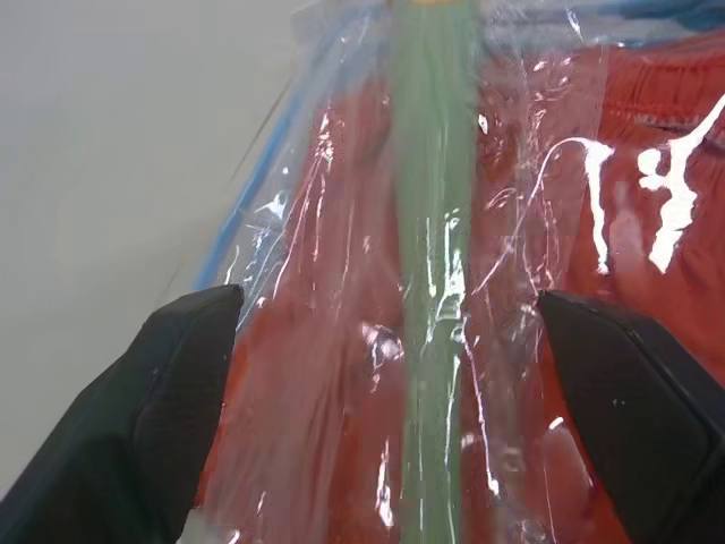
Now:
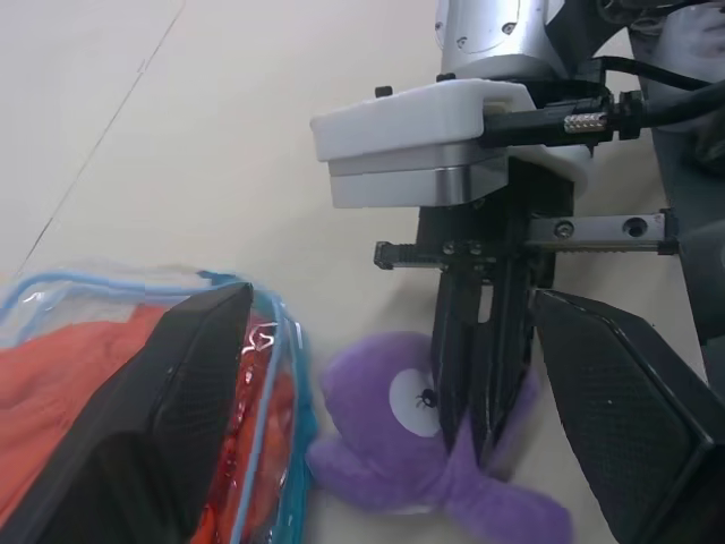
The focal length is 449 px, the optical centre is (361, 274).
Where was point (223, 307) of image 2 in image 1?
on the gripper
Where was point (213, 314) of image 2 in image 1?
on the gripper
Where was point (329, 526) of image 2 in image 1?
out of view
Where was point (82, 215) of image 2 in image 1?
out of view
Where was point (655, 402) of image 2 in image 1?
on the gripper
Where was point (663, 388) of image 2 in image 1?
on the gripper
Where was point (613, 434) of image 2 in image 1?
on the gripper
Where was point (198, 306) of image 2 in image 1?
on the gripper
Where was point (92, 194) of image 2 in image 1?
out of view
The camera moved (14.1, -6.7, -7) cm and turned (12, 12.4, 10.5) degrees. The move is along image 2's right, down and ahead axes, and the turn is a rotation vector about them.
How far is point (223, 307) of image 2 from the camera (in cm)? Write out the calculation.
In image 1: it moves with the camera, so can't triangulate
Estimated depth: about 8.2 cm
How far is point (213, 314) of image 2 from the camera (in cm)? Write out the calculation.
In image 1: it moves with the camera, so can't triangulate
Estimated depth: about 7.7 cm
